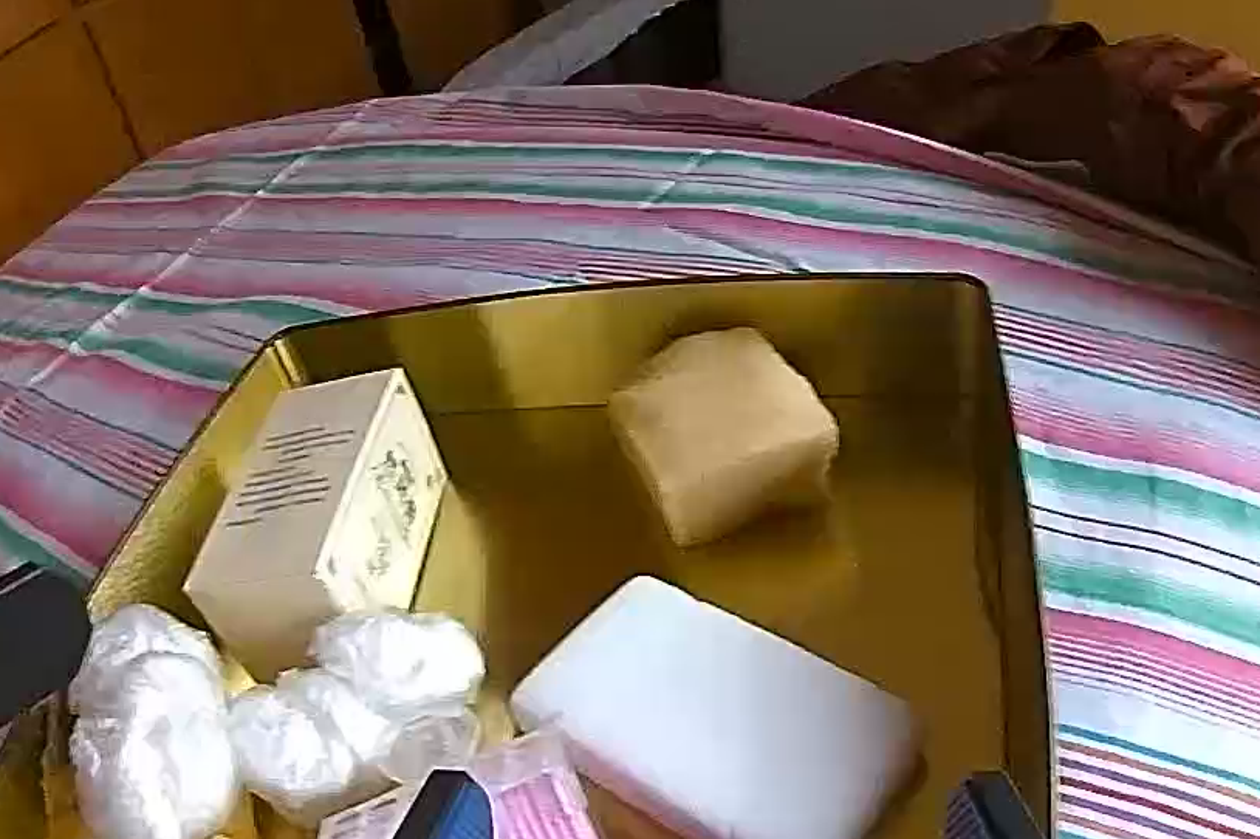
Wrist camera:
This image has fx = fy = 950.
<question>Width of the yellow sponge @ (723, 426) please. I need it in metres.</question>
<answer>Around 0.059 meters across.</answer>
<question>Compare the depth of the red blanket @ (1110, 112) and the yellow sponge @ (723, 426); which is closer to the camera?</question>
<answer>The yellow sponge.</answer>
